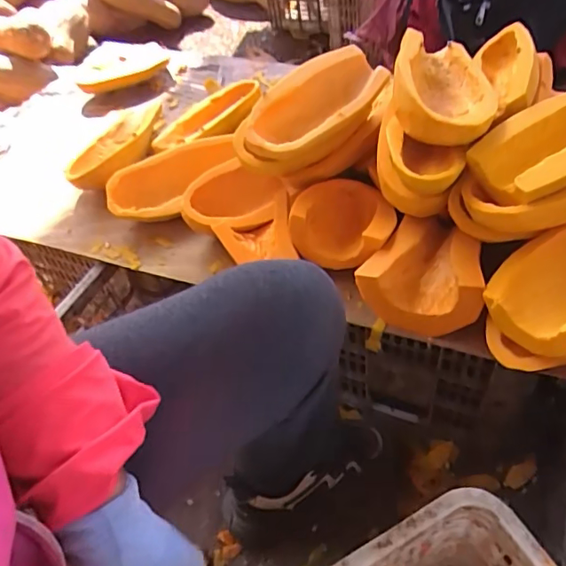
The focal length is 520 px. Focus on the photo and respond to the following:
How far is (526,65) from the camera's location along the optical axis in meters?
0.634

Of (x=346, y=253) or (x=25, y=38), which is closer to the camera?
(x=346, y=253)

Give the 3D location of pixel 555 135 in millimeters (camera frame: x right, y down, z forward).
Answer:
(304, -164, 549)

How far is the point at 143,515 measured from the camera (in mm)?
383

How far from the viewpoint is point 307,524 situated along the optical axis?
78.4cm

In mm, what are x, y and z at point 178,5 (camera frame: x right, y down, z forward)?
(-348, -927, 1695)

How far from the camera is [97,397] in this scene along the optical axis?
1.268ft

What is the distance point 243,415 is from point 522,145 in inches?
16.31

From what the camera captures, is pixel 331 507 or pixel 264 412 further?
pixel 331 507

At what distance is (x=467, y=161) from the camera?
56.0 cm

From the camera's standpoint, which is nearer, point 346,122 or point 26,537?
point 26,537

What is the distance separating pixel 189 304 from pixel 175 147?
45.7 cm

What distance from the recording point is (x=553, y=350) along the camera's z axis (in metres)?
0.495

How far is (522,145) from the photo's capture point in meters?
0.556

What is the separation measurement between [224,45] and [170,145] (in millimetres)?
1003

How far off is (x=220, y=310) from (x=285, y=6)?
5.204 feet

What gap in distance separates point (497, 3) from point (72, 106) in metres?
0.822

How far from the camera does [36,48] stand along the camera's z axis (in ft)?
4.210

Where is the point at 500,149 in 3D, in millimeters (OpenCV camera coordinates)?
(244, -149, 557)

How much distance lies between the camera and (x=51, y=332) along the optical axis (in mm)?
377

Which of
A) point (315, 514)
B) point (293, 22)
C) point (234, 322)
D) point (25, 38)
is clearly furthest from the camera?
point (293, 22)

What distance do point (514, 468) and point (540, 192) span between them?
46.5cm

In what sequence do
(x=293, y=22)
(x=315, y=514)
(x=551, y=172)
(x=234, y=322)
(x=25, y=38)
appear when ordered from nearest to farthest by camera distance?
(x=234, y=322) < (x=551, y=172) < (x=315, y=514) < (x=25, y=38) < (x=293, y=22)
